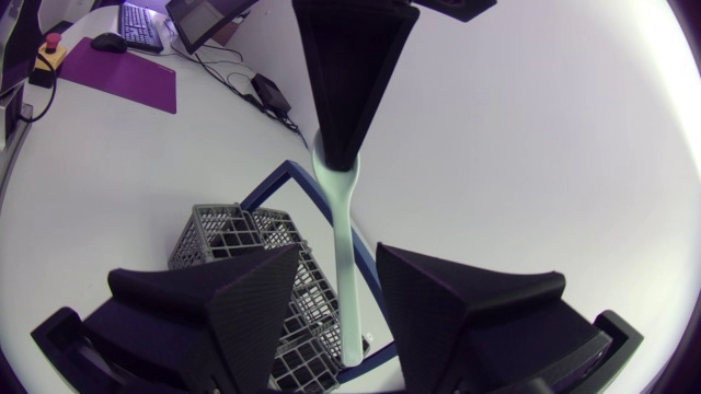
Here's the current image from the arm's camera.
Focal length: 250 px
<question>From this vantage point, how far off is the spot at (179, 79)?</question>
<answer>57.3 cm.</answer>
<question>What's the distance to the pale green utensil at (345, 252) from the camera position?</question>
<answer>12.1 cm.</answer>
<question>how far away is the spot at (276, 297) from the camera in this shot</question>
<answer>9.6 cm.</answer>
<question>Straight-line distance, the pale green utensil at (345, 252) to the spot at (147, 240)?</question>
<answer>29.2 cm.</answer>
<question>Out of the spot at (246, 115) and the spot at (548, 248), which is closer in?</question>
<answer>The spot at (548, 248).</answer>
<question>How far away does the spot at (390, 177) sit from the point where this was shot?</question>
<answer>77.6 cm.</answer>
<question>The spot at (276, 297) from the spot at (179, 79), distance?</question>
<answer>74.6 cm.</answer>
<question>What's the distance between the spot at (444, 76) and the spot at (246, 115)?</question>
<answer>66.8 cm.</answer>
